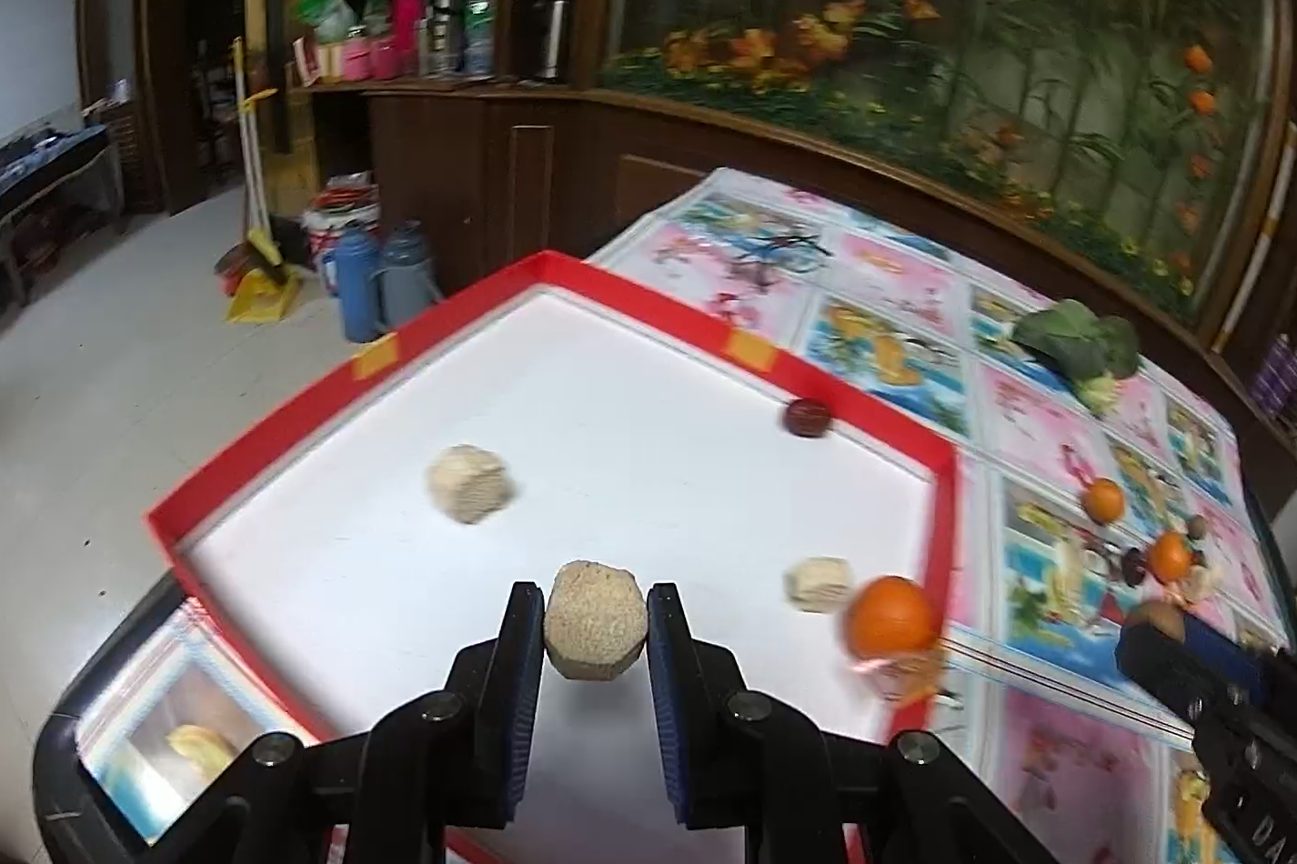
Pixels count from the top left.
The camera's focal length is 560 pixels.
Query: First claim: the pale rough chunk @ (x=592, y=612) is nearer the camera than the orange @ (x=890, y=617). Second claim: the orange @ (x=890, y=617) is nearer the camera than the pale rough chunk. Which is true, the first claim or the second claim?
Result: The first claim
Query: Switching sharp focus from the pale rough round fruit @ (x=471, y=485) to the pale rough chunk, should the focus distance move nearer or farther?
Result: Nearer
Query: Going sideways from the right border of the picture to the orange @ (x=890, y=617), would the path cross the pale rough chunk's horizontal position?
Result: No
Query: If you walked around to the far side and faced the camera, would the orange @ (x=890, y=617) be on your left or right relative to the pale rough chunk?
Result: Left
